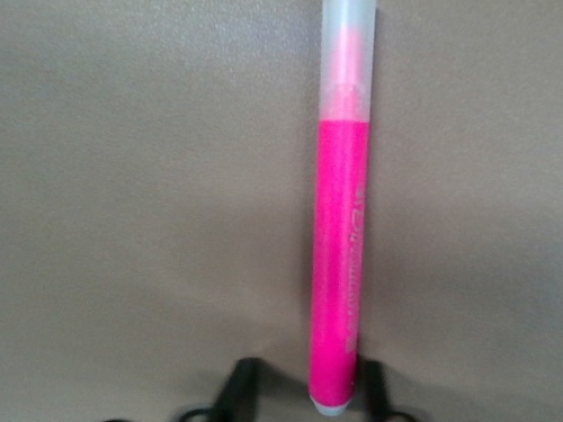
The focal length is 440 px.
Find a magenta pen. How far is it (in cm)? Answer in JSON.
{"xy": [348, 7], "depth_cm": 12.0}
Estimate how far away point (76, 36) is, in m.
0.135
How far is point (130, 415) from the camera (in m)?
0.163
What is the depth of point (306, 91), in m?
0.136
